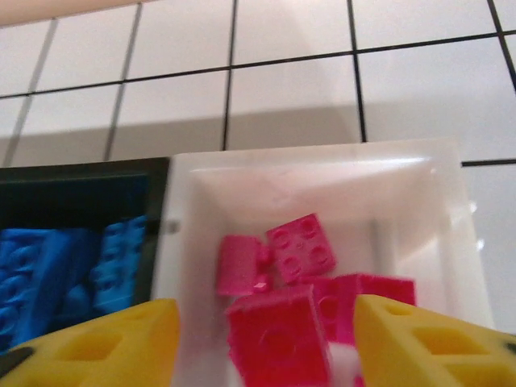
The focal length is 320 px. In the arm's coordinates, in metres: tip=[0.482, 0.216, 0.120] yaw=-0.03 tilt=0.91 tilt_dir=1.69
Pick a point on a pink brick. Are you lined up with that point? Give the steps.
Pink brick: at (244, 257)
Where the gripper would land if lowered vertically: (281, 320)
Error right in the image ≈ -0.023 m
Error up in the image ≈ 0.034 m
Image right, in the arm's axes = (cos(yaw), sin(yaw)) = (cos(-0.03), sin(-0.03)) = (1.000, -0.030)
Image up, in the arm's axes = (-sin(yaw), cos(yaw)) = (0.030, 1.000)
Move = error right × image right + error up × image up = -0.023 × (1.000, -0.030) + 0.034 × (0.030, 1.000) = (-0.022, 0.035) m
New position = tip + move = (0.482, 0.216) + (-0.022, 0.035) = (0.460, 0.251) m
Distance to move = √((-0.022)² + 0.035²) = 0.041 m
Lined up (within 0.02 m)? 0.041 ≥ 0.02, so no
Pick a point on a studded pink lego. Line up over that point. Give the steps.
Studded pink lego: at (300, 246)
Where the gripper would land if lowered vertically: (281, 320)
Error right in the image ≈ 0.006 m
Error up in the image ≈ 0.041 m
Image right, in the arm's axes = (cos(yaw), sin(yaw)) = (cos(-0.03), sin(-0.03)) = (1.000, -0.030)
Image up, in the arm's axes = (-sin(yaw), cos(yaw)) = (0.030, 1.000)
Move = error right × image right + error up × image up = 0.006 × (1.000, -0.030) + 0.041 × (0.030, 1.000) = (0.007, 0.041) m
New position = tip + move = (0.482, 0.216) + (0.007, 0.041) = (0.489, 0.257) m
Distance to move = √(0.007² + 0.041²) = 0.042 m
Lined up before moving (within 0.02 m)? 0.042 ≥ 0.02, so no
